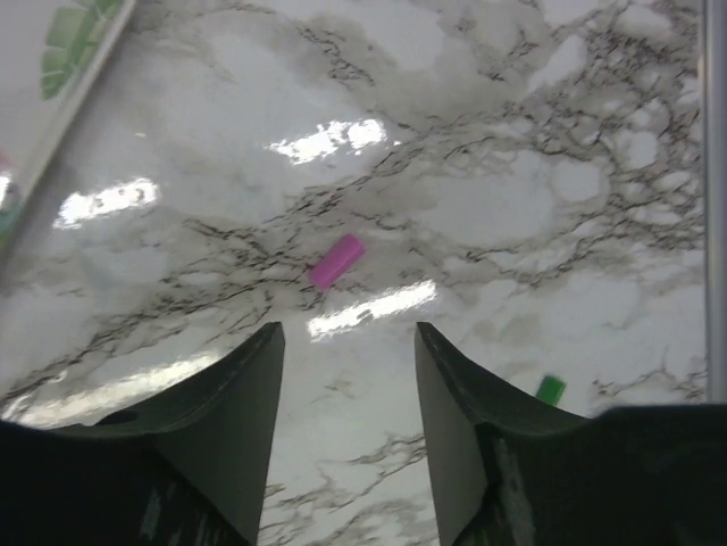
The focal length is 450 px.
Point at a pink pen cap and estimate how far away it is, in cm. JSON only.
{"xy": [347, 250], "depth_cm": 22.7}
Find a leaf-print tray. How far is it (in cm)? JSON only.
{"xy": [57, 42], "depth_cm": 17.8}
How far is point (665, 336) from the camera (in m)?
0.29
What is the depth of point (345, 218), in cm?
22.7
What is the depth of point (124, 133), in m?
0.20
